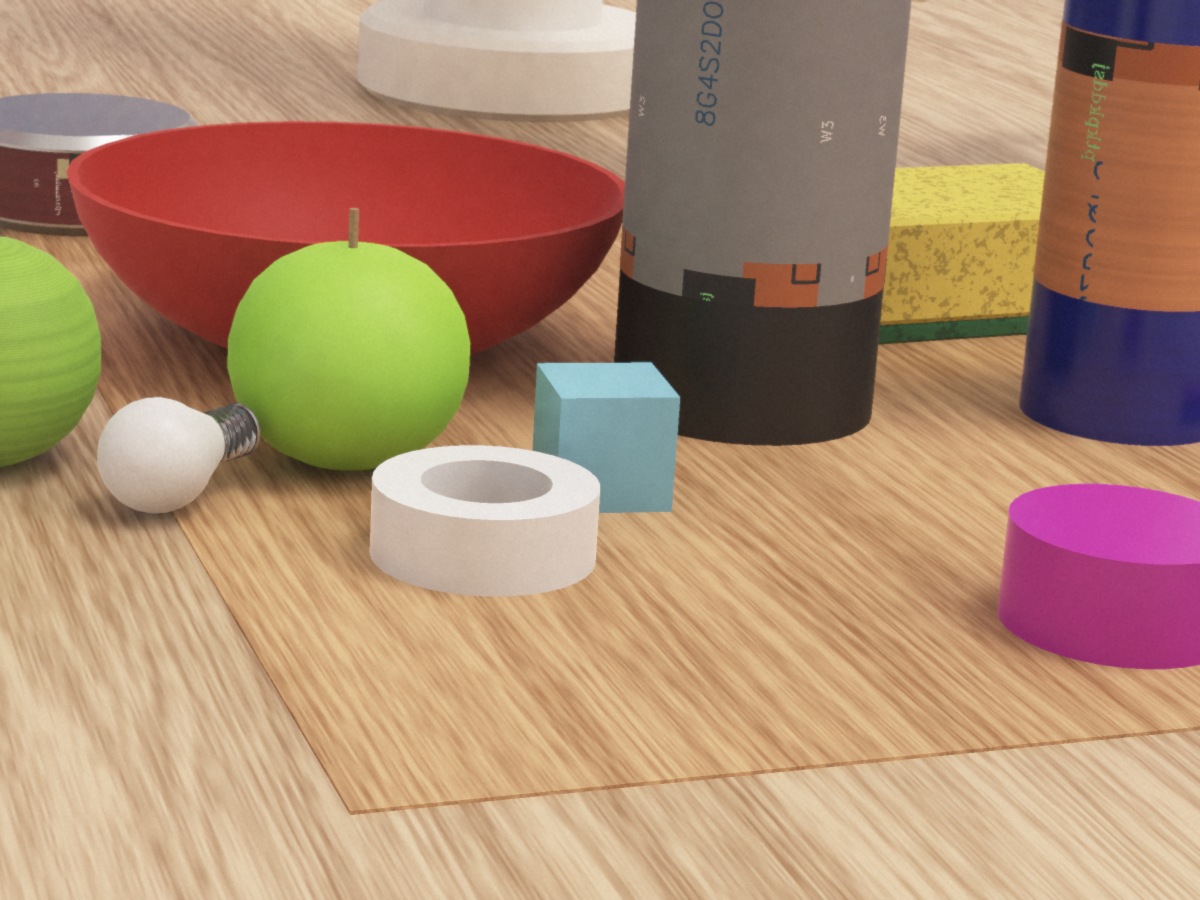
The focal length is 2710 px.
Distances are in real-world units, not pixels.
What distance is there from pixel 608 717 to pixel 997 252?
1.131 feet

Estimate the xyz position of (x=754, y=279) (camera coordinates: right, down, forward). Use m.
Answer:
(0.042, -0.047, 0.738)

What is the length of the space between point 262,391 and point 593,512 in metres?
0.099

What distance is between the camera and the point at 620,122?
3.888ft

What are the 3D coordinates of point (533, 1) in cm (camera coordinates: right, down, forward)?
(-2.9, -19.6, 118.4)

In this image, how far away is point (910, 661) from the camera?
0.609 meters

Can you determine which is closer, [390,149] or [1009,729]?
[1009,729]

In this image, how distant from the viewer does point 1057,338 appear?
2.553ft

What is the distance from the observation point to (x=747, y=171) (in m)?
0.730

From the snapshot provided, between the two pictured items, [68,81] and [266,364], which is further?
[68,81]

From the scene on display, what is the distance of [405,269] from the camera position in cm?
69.5

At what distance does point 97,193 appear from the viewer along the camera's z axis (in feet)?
2.707

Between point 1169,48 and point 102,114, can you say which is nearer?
point 1169,48

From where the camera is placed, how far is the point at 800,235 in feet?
2.414

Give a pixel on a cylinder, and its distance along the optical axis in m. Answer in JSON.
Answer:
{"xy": [1104, 575], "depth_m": 0.608}

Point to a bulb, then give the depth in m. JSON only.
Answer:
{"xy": [170, 450], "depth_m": 0.656}

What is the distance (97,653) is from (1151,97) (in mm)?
336

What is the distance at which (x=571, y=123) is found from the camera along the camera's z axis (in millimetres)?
1176

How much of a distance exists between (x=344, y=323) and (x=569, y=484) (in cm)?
7.4
